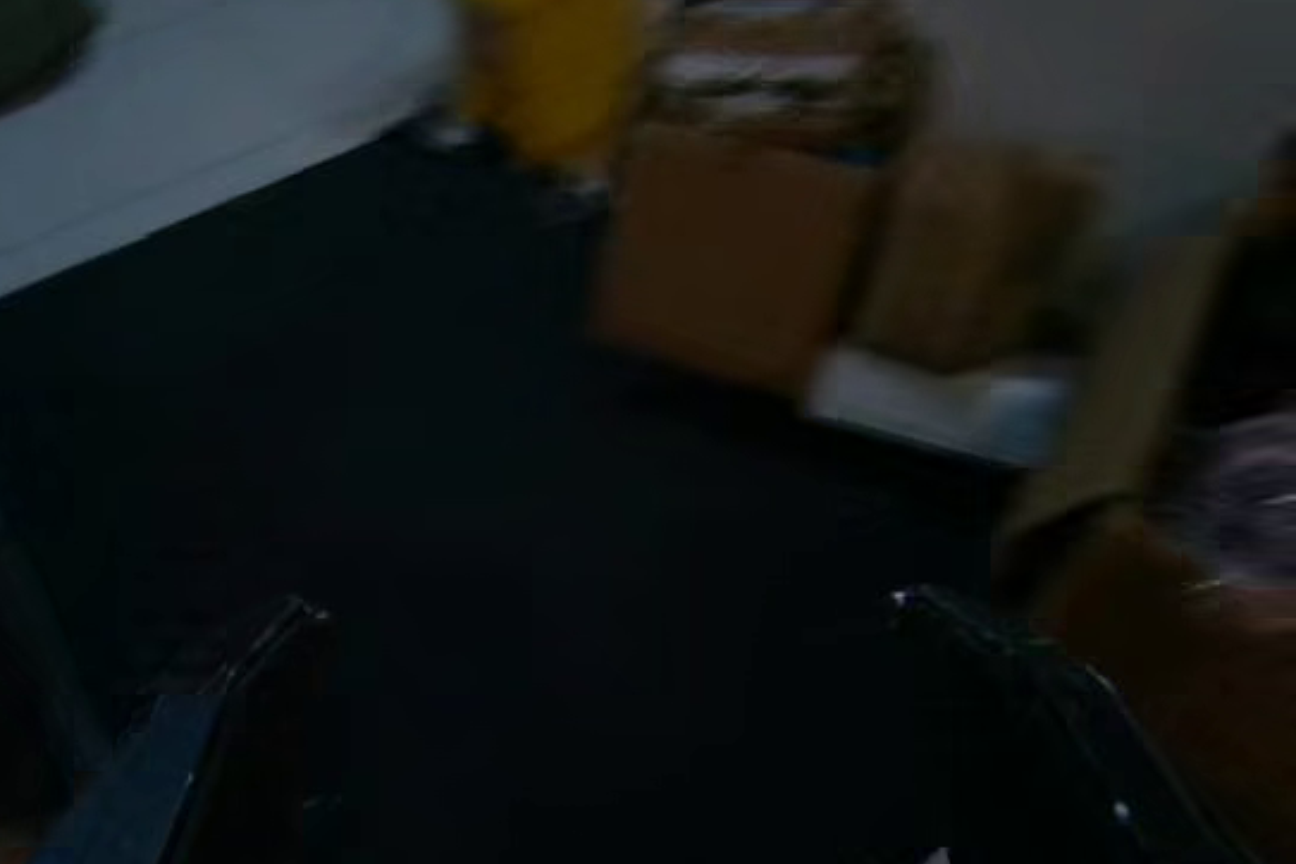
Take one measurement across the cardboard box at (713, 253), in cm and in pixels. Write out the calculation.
Actual size ≈ 24.4 cm
Endpoints: (612, 228), (843, 286)
Apparent size = √((843 - 612)² + (286 - 228)²) = 238 px
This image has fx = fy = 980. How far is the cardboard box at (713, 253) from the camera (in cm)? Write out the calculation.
Distance from the camera = focal length × actual size / apparent size = 980 × 24.4 / 238 = 100.5 cm
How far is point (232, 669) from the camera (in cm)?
8.6
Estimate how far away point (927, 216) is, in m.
0.910
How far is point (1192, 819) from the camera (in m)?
0.071
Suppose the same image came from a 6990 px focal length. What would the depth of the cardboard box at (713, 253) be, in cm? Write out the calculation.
Distance from the camera = focal length × actual size / apparent size = 6990 × 24.4 / 238 = 716.6 cm
